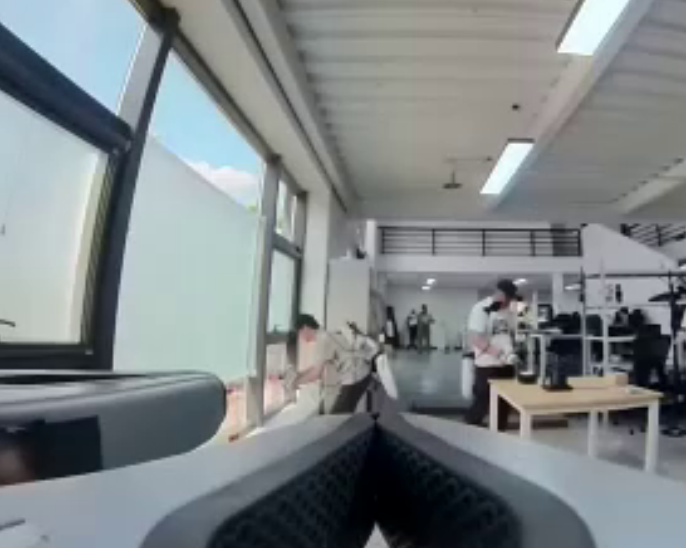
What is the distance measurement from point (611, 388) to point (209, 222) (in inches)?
112.22

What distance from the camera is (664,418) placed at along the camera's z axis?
129.76 inches

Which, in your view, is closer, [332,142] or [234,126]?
[234,126]

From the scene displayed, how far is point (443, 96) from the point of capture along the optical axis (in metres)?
2.460

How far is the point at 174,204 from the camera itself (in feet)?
5.965

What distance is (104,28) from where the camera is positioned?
1192mm

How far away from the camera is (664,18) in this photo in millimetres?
1370

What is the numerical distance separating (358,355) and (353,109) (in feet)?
6.460

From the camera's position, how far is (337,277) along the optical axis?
3757 mm

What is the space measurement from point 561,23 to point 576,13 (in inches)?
21.85

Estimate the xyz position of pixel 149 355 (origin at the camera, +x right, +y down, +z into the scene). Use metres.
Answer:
(-0.888, 0.386, 1.680)

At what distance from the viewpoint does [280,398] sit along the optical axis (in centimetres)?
340.1

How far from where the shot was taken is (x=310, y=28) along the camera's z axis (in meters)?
1.894

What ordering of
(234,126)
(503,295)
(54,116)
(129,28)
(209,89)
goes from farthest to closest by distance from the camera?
(503,295) > (234,126) > (209,89) > (129,28) > (54,116)

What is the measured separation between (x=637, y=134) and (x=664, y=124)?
0.841 ft

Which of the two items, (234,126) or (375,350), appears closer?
(234,126)

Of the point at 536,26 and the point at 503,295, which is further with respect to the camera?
the point at 503,295

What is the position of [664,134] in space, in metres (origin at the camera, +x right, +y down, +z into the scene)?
(2.780, -1.149, 2.496)

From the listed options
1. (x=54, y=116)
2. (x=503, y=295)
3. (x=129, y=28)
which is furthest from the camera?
(x=503, y=295)

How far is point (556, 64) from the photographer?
6.320ft

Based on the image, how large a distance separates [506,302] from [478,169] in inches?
57.97

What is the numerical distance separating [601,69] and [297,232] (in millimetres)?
2998

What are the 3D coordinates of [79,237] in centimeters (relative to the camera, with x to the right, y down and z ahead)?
(-95.3, -11.0, 124.3)
